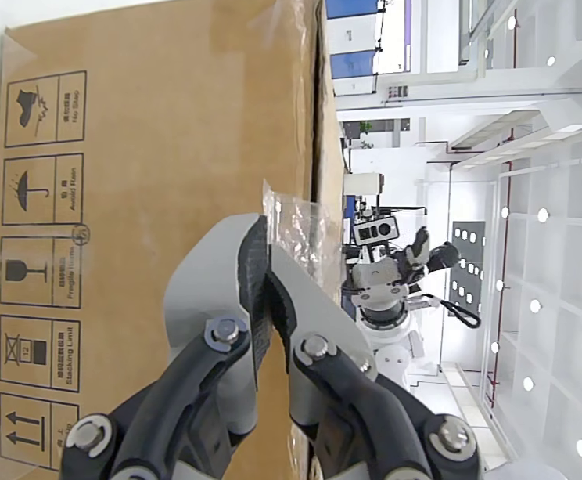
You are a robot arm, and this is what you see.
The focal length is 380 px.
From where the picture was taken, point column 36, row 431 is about 0.5 feet away.
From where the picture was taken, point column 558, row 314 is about 18.1 feet away.
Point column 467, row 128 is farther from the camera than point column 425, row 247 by 22.0 feet.
